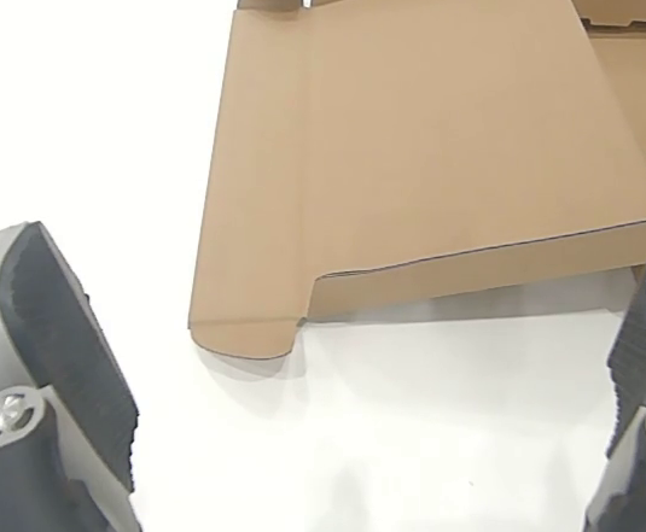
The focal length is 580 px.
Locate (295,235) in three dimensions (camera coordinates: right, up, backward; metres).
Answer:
(-0.017, 0.019, -0.361)

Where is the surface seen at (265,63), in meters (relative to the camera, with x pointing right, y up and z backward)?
(-0.046, 0.161, -0.453)

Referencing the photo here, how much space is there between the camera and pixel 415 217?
1.123ft

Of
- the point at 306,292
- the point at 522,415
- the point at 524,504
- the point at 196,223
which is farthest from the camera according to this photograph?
the point at 196,223

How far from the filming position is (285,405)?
313mm

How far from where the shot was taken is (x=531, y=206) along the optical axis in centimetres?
32.4

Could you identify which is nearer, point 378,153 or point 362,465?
point 362,465

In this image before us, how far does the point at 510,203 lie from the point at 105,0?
404 millimetres

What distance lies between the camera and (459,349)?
0.330m

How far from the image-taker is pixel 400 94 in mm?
401

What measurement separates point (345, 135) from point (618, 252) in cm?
19.3

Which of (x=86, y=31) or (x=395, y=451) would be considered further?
(x=86, y=31)

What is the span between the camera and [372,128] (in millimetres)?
391

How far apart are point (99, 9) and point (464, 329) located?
41.6 centimetres

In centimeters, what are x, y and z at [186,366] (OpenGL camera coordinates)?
(-7.5, -5.5, -32.5)

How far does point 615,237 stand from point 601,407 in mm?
100

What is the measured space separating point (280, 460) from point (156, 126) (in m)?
0.257

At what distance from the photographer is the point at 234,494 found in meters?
0.289

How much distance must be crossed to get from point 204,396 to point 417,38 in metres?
0.300

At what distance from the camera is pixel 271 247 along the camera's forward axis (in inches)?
14.06

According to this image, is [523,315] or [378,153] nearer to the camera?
[523,315]

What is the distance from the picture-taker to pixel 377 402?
314 mm

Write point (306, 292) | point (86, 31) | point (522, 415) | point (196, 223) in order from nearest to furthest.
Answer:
point (522, 415)
point (306, 292)
point (196, 223)
point (86, 31)
